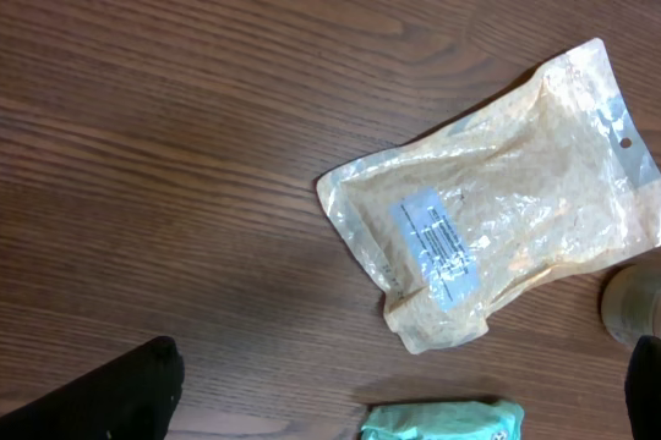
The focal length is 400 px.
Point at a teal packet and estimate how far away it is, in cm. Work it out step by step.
Location: (464, 421)
Endpoints: (366, 420), (522, 420)
Span in pixels = 522 - 366 = 156 px
Physical span ≈ 11.3 cm
Distance = focal length * physical span / span in pixels = 400 * 11.3 / 156 = 29.0 cm
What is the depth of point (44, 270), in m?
0.234
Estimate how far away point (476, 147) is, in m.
0.274
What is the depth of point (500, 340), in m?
0.302
